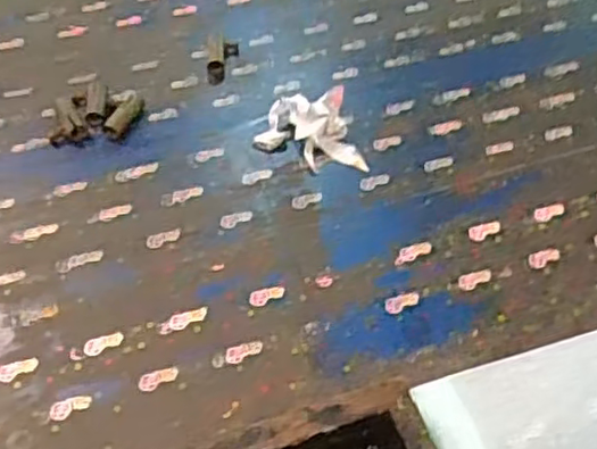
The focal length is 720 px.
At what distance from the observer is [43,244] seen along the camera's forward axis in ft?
2.379

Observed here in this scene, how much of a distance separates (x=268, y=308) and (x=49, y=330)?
19.8 centimetres

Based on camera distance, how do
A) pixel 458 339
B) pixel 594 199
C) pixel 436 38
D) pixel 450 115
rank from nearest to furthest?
pixel 458 339 < pixel 594 199 < pixel 450 115 < pixel 436 38

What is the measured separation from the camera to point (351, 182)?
77.6 centimetres

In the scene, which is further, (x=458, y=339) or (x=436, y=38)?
(x=436, y=38)

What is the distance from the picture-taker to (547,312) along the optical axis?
66.4 cm

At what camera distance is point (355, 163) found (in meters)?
0.796

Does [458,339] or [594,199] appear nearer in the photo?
[458,339]

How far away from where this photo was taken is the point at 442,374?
619mm

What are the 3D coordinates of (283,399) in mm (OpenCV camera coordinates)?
(-12, 147, 608)

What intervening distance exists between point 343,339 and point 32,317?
0.935ft

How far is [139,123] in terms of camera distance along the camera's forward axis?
2.775 feet

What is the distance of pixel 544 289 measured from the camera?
0.683 meters

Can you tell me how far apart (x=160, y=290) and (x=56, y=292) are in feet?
0.320

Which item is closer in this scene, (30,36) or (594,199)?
(594,199)

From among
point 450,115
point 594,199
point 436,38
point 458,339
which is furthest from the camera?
point 436,38

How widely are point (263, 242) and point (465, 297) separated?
0.204m

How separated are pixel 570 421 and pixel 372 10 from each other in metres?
0.632

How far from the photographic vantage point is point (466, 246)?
0.718 metres

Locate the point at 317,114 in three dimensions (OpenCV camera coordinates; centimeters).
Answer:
(2.1, -12.2, 80.0)

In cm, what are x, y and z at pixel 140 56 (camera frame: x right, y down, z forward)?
(-20.3, -21.6, 92.8)

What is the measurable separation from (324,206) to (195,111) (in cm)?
21.7

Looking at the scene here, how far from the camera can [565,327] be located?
2.139ft
